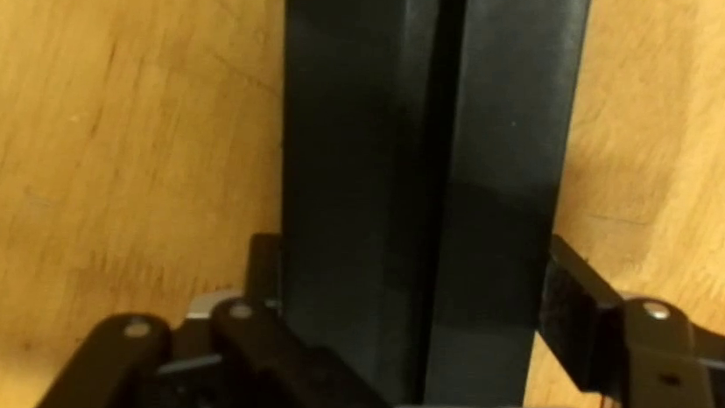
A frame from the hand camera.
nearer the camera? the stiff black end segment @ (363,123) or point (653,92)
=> The stiff black end segment @ (363,123) is the nearer one.
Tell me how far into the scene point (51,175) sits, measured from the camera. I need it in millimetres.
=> It's about 163 millimetres away.
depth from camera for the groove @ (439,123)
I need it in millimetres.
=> Its depth is about 152 millimetres.
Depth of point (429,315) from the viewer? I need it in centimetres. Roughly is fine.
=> Roughly 16 centimetres.
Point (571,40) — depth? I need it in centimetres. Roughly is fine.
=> It's roughly 14 centimetres from the lens.
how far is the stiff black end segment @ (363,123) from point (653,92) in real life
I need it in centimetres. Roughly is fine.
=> It's about 8 centimetres.
